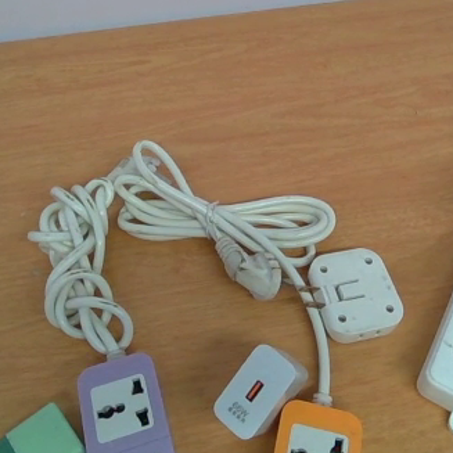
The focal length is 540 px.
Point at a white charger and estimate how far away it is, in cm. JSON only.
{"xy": [270, 378], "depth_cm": 30.9}
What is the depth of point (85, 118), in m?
0.528
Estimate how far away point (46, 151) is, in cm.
50.1
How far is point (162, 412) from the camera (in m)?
0.325
